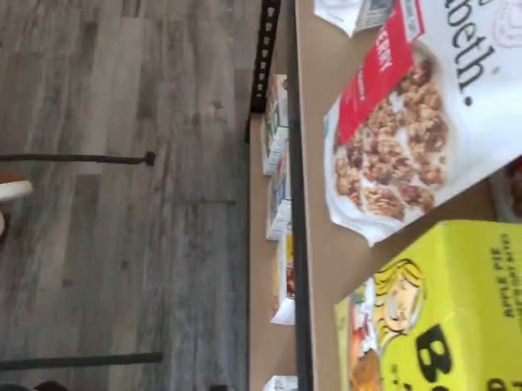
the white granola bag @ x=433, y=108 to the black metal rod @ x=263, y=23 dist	72.4 centimeters.
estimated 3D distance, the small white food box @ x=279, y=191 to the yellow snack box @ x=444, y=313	73.3 centimeters.
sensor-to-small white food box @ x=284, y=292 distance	80.7 centimeters.
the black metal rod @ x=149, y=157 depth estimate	118.7 centimeters.
